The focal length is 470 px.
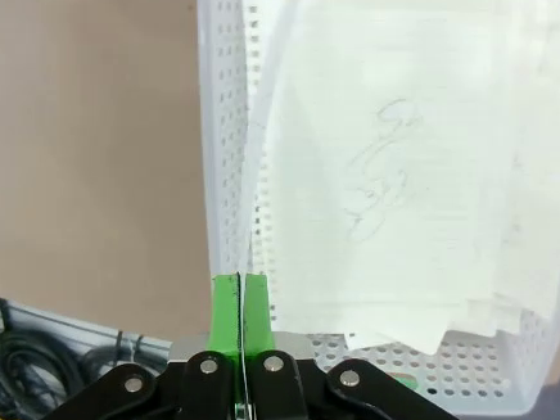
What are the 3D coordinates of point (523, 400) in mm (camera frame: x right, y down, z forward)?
(159, 126, 261)

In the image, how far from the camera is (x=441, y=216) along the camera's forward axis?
27.0 cm

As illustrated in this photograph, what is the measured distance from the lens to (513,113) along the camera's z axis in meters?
0.232

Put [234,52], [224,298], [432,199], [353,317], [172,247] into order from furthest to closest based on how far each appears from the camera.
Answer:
[172,247]
[353,317]
[432,199]
[234,52]
[224,298]

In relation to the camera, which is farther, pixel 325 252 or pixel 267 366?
pixel 325 252

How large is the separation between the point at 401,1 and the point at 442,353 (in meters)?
0.235

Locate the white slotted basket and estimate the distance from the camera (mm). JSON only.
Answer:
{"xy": [225, 72], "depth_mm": 234}

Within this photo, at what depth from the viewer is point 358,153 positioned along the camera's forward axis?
10.46 inches

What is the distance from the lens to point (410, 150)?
258mm

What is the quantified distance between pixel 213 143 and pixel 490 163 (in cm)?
15.4

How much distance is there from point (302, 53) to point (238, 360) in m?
0.183

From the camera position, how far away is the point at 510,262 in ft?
0.886

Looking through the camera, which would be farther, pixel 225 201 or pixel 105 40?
pixel 105 40

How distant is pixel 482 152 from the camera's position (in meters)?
0.247

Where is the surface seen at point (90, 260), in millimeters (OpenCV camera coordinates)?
(-164, 44, 381)

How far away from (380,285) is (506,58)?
6.47 inches

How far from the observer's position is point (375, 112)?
0.831 ft

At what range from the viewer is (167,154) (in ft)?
1.072

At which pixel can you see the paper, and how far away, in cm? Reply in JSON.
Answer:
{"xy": [418, 136], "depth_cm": 25.4}
